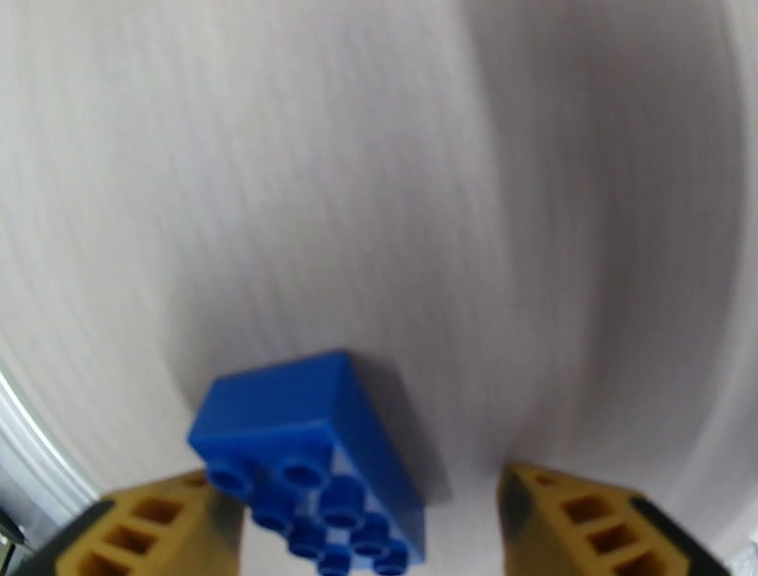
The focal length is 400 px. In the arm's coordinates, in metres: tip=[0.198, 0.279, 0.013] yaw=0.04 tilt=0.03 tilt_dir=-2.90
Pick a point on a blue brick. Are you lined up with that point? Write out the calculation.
Blue brick: pixel (303, 416)
Going straight down, the gripper lands at: (386, 488)
Gap right in the image ≈ -0.013 m
Gap up in the image ≈ 0.040 m
Image right, in the arm's axes = (cos(yaw), sin(yaw)) = (cos(0.04), sin(0.04)) = (0.999, 0.040)
Image up, in the arm's axes = (-sin(yaw), cos(yaw)) = (-0.040, 0.999)
Move = gap right · image right + gap up · image up = -0.013 · (0.999, 0.040) + 0.040 · (-0.040, 0.999) = (-0.015, 0.039) m
Target = tip + move = (0.198, 0.279) + (-0.015, 0.039) = (0.183, 0.318) m
Length of the move = √((-0.015)² + 0.039²) = 0.042 m
Lined up (within 0.02 m)? 0.042 ≥ 0.02, so no
